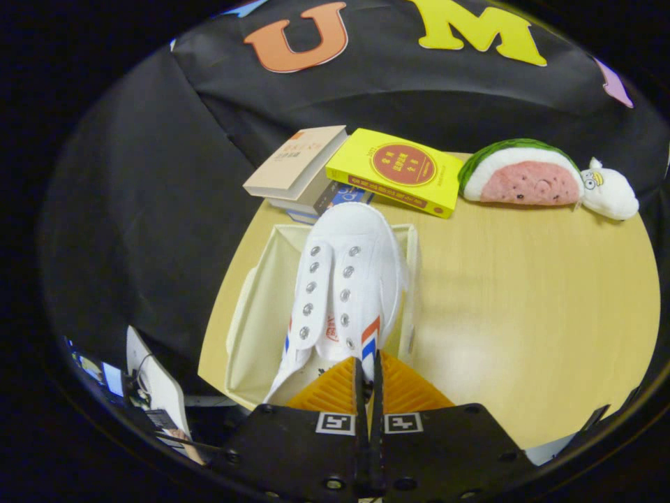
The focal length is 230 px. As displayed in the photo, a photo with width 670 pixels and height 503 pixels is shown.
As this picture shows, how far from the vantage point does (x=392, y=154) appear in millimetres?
429

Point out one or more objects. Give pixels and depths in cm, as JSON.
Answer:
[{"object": "table", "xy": [536, 300], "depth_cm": 25.1}, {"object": "white shoe", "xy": [344, 280], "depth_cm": 15.5}, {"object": "open box", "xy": [257, 315], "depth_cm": 27.7}]

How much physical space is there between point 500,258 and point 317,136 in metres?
0.550

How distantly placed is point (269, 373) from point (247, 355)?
0.185 feet

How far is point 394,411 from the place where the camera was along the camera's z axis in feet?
0.231

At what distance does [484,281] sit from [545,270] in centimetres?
13.3

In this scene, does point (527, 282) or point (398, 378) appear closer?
point (398, 378)

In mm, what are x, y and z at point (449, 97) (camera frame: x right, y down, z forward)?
(264, -466, 387)

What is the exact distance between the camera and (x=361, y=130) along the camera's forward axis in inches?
18.59

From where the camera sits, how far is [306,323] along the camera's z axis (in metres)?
0.146

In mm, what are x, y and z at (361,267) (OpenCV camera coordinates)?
(18, 13, 153)

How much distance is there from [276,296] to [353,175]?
289 millimetres

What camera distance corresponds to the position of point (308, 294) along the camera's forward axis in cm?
15.8

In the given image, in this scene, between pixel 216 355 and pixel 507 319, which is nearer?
pixel 507 319

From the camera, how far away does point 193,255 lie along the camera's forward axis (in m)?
0.773

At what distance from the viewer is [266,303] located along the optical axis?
0.968 feet

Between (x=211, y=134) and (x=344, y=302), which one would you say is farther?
(x=211, y=134)

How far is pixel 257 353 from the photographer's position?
0.265m
